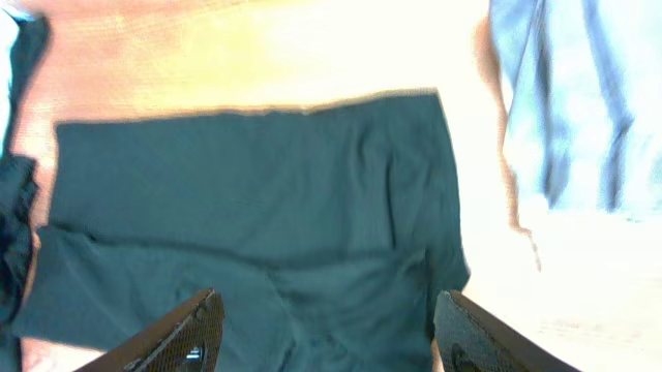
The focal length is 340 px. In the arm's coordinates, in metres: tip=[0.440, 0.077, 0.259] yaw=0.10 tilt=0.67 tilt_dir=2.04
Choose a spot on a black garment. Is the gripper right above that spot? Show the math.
Black garment: pixel (286, 208)
Where the gripper would land: (400, 266)
Offset right in the image ≈ -0.129 m
Offset up in the image ≈ 0.063 m
Image right, in the arm's axes = (cos(yaw), sin(yaw)) = (cos(0.10), sin(0.10)) = (0.995, 0.100)
Image up, in the arm's axes = (-sin(yaw), cos(yaw)) = (-0.100, 0.995)
Move = offset right × image right + offset up × image up = -0.129 × (0.995, 0.100) + 0.063 × (-0.100, 0.995) = (-0.135, 0.050) m
Goal = tip + move = (0.440, 0.077) + (-0.135, 0.050) = (0.305, 0.127) m
Length of the move = √((-0.135)² + 0.050²) = 0.144 m
Lined up (within 0.02 m)? 0.144 ≥ 0.02, so no
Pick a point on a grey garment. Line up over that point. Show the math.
Grey garment: pixel (577, 48)
Where the gripper would land: (400, 266)
Offset right in the image ≈ 0.131 m
Offset up in the image ≈ 0.150 m
Image right, in the arm's axes = (cos(yaw), sin(yaw)) = (cos(0.10), sin(0.10)) = (0.995, 0.100)
Image up, in the arm's axes = (-sin(yaw), cos(yaw)) = (-0.100, 0.995)
Move = offset right × image right + offset up × image up = 0.131 × (0.995, 0.100) + 0.150 × (-0.100, 0.995) = (0.115, 0.162) m
Goal = tip + move = (0.440, 0.077) + (0.115, 0.162) = (0.555, 0.239) m
Length of the move = √(0.115² + 0.162²) = 0.199 m
Lined up to begin with (within 0.02 m)? 0.199 ≥ 0.02, so no
